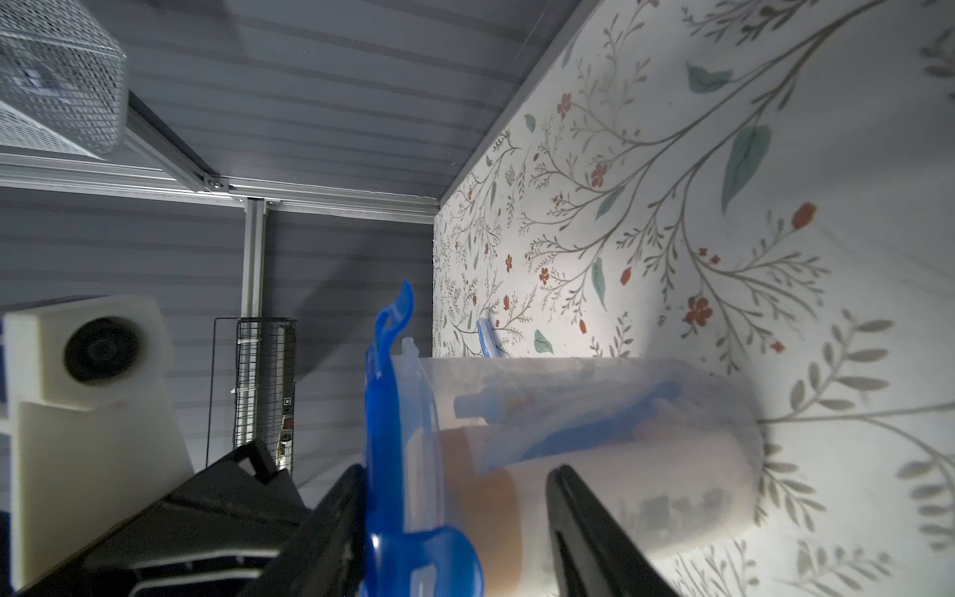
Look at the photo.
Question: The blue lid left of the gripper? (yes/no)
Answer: yes

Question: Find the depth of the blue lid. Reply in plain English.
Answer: Approximately 7 centimeters.

